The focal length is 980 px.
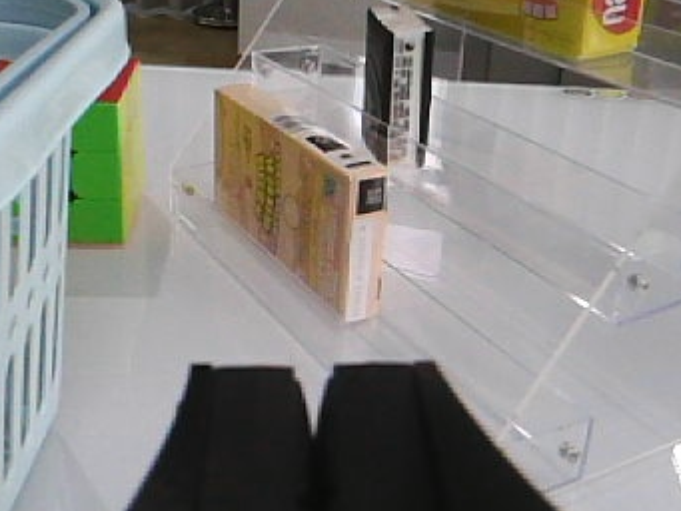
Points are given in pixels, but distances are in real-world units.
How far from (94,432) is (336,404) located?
34.2 cm

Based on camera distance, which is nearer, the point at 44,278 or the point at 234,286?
the point at 44,278

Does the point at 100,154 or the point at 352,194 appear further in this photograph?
the point at 100,154

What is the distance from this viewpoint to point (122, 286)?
536mm

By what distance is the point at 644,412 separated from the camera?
18.29 inches

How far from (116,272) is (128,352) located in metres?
0.08

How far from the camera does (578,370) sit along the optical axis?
0.49m

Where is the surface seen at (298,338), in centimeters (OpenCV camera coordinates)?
(-2.1, 4.2, 50.1)

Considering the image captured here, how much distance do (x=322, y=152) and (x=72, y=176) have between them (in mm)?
154

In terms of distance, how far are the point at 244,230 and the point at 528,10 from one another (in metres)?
0.21

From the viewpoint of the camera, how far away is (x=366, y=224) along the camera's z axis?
484 mm

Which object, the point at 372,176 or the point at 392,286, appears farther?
the point at 392,286

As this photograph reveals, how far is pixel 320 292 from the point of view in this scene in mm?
519

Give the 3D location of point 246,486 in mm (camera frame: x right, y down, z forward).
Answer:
(-9, 21, 91)

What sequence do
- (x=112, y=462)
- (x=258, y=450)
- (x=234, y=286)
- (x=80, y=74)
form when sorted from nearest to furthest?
(x=258, y=450)
(x=80, y=74)
(x=112, y=462)
(x=234, y=286)

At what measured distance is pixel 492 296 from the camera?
1.804 feet

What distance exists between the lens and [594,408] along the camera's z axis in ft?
1.53

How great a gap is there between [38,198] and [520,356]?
10.39 inches

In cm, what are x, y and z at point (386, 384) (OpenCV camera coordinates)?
(0.5, 1.4, 11.0)

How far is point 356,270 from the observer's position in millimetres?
494

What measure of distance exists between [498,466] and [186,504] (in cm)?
2.8

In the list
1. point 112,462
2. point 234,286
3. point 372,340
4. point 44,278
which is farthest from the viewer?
point 234,286

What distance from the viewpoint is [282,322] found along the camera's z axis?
0.51m
